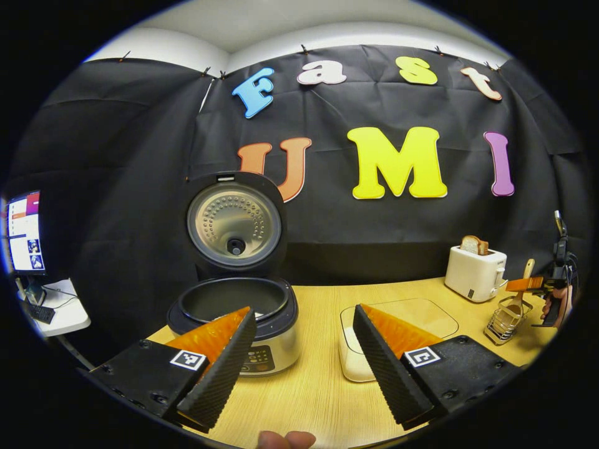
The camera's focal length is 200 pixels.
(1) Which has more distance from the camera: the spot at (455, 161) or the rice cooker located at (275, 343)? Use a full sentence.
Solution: Of the rice cooker located at (275, 343) and the spot at (455, 161), the one with the larger depth is the spot at (455, 161).
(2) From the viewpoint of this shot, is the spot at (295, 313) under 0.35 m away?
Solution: Yep
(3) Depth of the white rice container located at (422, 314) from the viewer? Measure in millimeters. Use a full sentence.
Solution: The camera sees the white rice container located at (422, 314) at a depth of 387 mm.
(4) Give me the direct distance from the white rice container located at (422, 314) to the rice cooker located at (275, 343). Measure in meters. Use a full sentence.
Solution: The segment joining the white rice container located at (422, 314) and the rice cooker located at (275, 343) has a length of 0.402 m.
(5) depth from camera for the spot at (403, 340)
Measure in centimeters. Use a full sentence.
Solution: Measured from the camera, the spot at (403, 340) is 7.9 cm away.
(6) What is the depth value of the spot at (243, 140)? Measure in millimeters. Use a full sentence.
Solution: The camera sees the spot at (243, 140) at a depth of 801 mm.
